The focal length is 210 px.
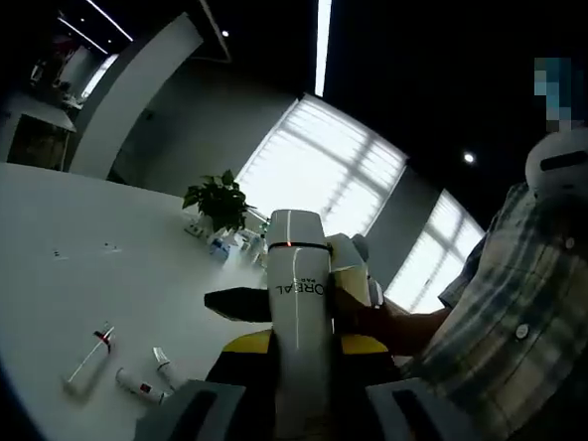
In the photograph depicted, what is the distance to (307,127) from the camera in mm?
2522

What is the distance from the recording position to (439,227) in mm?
2435

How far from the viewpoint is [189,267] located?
686mm

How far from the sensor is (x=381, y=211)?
2.479 meters

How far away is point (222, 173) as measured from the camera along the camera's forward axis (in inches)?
97.75

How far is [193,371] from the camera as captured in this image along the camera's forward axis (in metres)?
0.296

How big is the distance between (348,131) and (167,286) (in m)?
2.644

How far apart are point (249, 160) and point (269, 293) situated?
2559mm

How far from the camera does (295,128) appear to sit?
8.280ft

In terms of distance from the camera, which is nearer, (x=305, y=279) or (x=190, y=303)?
(x=305, y=279)

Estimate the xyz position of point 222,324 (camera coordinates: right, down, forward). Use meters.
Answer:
(-0.203, 0.289, 0.516)

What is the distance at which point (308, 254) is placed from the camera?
127 mm

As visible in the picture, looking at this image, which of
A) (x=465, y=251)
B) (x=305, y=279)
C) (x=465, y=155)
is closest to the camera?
(x=305, y=279)

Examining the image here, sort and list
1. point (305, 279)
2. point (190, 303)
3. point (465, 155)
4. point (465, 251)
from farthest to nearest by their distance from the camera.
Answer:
point (465, 251), point (465, 155), point (190, 303), point (305, 279)

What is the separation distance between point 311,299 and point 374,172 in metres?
2.682

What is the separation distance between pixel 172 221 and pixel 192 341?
2.514 feet

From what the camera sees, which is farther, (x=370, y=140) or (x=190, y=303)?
(x=370, y=140)

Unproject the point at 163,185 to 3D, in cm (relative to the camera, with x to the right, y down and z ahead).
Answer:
(-180.0, -51.5, 246.7)

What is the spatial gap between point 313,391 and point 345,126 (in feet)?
9.340

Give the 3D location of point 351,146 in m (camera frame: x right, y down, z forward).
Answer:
(0.721, -0.956, 2.505)

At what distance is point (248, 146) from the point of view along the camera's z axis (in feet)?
8.181

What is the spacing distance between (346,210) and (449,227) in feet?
5.327

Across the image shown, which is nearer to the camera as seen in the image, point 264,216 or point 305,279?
point 305,279
